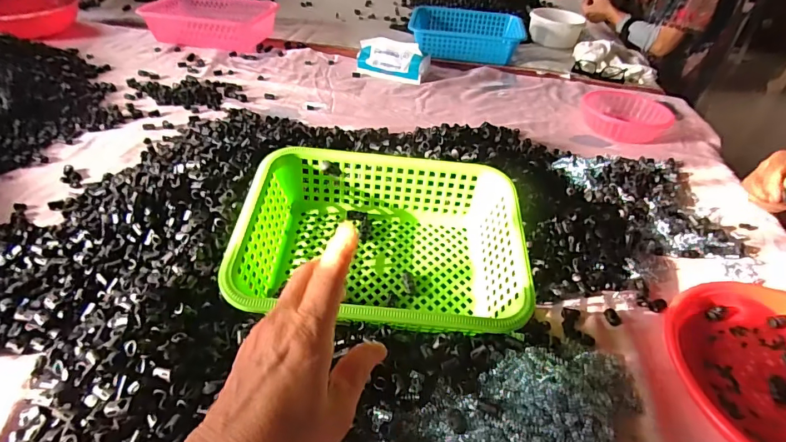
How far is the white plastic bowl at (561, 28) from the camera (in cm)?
130.2
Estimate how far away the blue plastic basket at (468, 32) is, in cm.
116.6
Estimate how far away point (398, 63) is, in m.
0.958
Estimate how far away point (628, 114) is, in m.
0.865
